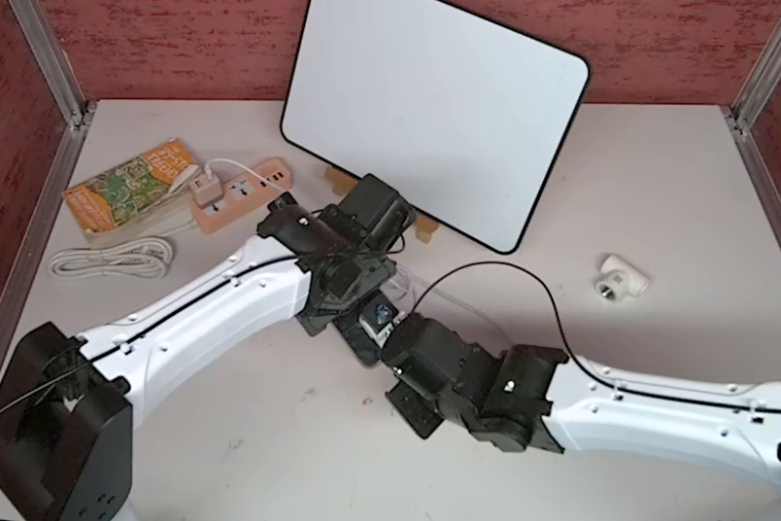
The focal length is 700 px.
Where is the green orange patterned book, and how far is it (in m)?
(151, 193), 1.076 m
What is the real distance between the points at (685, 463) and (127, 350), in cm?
40.4
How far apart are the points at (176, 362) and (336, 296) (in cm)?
17.3
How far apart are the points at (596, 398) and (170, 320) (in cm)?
32.6
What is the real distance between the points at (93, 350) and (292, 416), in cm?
47.4
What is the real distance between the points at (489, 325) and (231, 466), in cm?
38.1
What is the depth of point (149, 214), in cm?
104.5
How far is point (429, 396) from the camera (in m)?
0.643
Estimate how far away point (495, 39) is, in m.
0.895
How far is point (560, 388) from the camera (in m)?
0.567
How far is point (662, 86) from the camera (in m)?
1.237
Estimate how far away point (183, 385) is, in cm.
51.0
